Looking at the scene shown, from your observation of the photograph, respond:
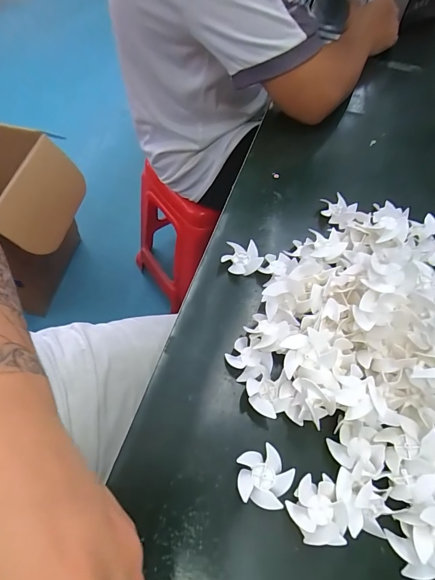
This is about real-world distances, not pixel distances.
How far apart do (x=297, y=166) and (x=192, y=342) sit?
12.98 inches

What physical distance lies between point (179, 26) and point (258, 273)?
0.38m

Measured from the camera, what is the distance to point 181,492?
0.887ft

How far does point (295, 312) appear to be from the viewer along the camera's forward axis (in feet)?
1.06

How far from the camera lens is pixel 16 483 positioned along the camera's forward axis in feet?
0.43

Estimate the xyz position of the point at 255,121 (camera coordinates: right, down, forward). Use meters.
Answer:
(0.072, -0.322, 0.680)

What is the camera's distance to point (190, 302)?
35.6cm

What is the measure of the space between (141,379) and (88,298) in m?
1.04

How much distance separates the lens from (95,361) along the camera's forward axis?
448 millimetres

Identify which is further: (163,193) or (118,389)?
(163,193)

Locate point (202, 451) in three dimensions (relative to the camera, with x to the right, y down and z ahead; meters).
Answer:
(-0.012, 0.131, 0.289)

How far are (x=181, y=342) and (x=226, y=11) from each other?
1.370 feet

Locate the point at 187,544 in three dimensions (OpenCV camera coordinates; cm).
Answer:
(-2.1, 18.1, 25.4)

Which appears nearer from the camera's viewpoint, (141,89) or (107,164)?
(141,89)

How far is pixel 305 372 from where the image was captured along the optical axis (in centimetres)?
28.2

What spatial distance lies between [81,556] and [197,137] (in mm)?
673

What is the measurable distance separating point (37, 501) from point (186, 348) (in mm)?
207

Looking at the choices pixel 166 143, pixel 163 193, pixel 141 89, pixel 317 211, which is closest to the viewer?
pixel 317 211

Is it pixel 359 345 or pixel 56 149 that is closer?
pixel 359 345

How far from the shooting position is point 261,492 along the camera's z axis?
0.27 meters

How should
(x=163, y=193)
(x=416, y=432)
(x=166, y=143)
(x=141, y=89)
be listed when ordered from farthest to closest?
(x=163, y=193) > (x=166, y=143) > (x=141, y=89) > (x=416, y=432)

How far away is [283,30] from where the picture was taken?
42.0cm

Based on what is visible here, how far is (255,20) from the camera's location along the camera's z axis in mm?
430
